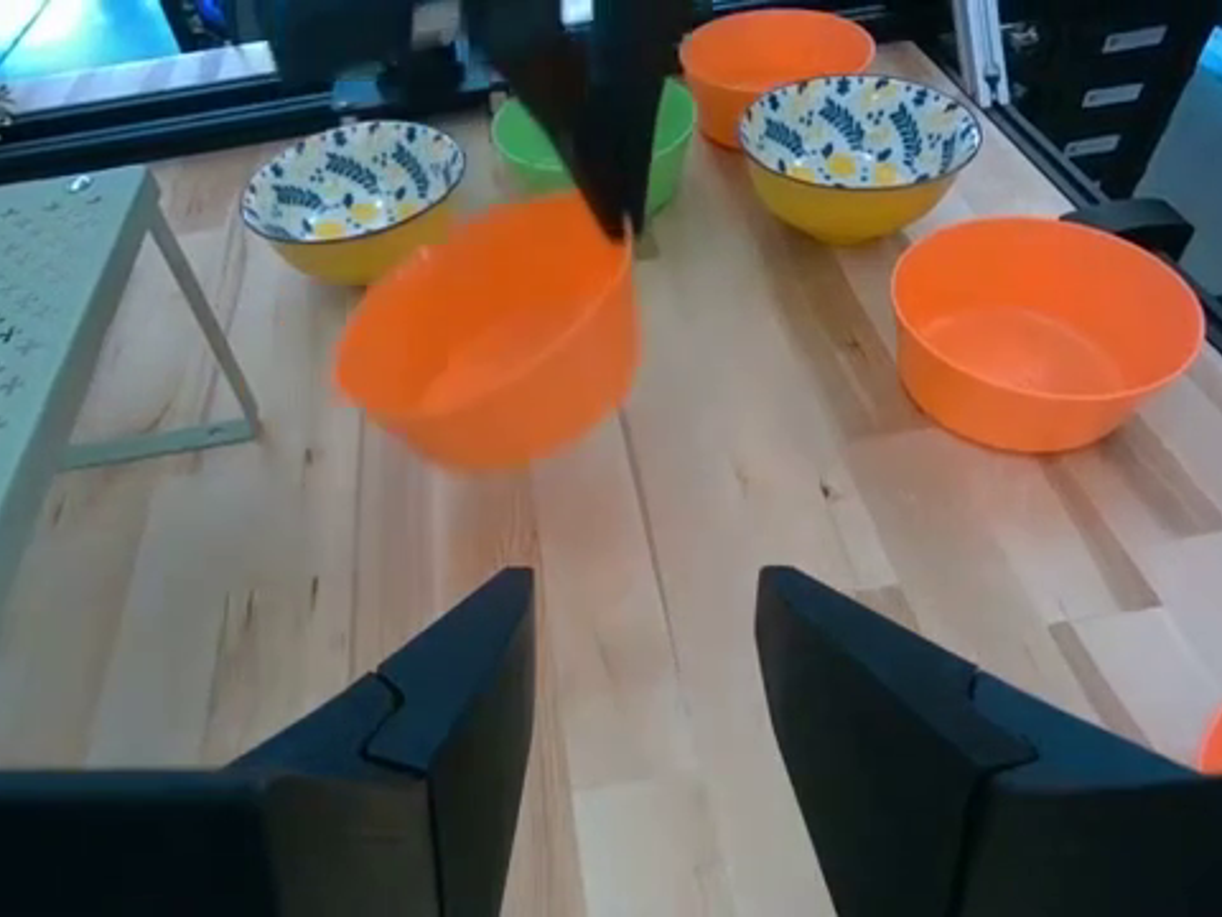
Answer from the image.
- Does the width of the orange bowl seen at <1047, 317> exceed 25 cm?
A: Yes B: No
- B
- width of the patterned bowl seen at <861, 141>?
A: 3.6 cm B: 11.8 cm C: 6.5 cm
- B
